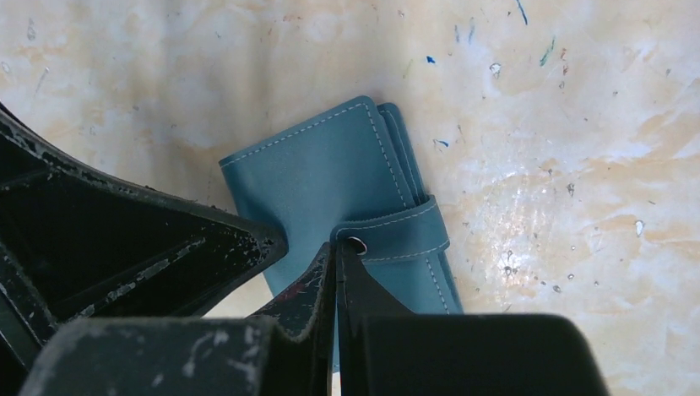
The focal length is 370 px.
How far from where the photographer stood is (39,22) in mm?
180

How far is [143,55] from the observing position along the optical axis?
0.172m

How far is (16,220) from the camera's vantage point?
92 mm

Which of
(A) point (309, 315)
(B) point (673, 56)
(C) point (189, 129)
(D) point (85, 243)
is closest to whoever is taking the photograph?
(A) point (309, 315)

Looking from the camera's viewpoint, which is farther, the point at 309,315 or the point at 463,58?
the point at 463,58

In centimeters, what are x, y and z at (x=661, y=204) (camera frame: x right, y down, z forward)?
(12.2, 0.3, 14.2)

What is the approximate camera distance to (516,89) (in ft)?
0.476

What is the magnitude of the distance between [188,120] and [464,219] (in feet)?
0.444

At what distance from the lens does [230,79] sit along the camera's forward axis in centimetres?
16.6

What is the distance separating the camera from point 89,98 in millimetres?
182

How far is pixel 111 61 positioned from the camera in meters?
0.176

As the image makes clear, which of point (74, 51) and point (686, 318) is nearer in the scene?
point (686, 318)

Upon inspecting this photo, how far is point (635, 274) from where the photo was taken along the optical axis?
0.147m

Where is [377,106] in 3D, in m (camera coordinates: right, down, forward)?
(0.012, -0.038, 0.154)

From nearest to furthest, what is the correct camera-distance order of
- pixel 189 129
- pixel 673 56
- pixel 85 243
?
1. pixel 85 243
2. pixel 673 56
3. pixel 189 129

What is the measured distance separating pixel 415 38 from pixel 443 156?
0.164 feet

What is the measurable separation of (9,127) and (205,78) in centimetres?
9.4

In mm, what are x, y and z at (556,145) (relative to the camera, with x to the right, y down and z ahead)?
(83, -21, 146)

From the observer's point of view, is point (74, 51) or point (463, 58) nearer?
point (463, 58)

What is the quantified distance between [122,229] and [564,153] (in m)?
0.162

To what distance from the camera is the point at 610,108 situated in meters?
0.140

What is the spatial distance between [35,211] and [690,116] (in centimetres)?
21.7
